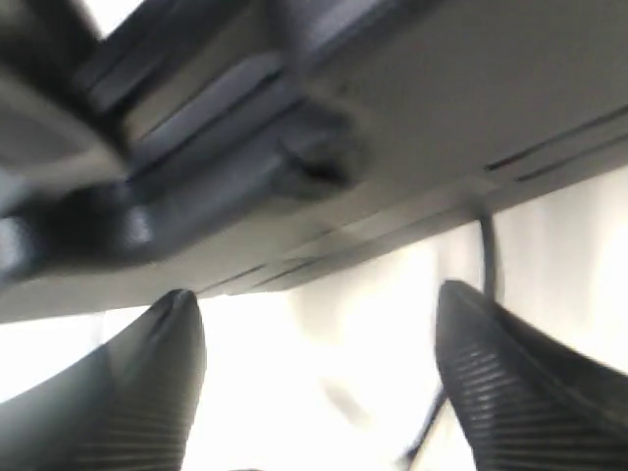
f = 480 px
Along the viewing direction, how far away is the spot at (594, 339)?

232 mm

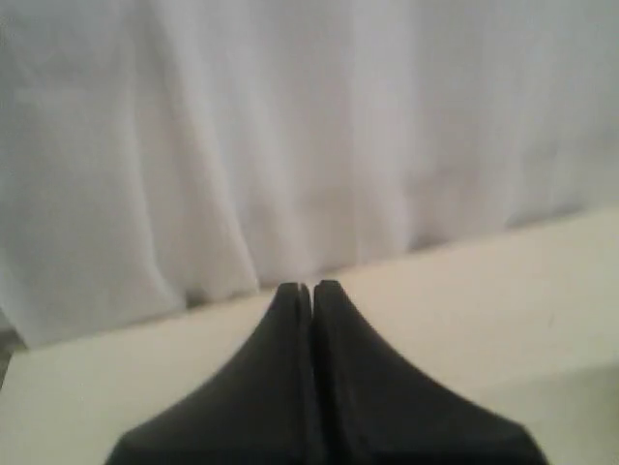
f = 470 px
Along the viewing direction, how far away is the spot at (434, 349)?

474 mm

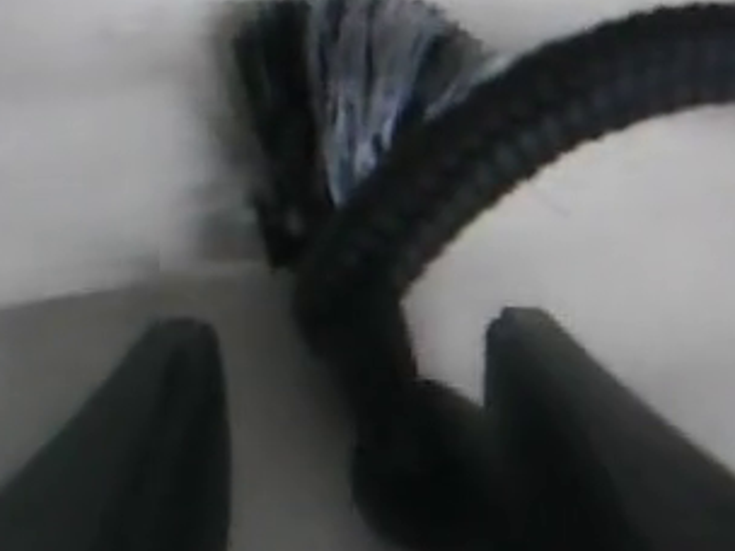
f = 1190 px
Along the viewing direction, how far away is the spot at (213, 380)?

121 mm

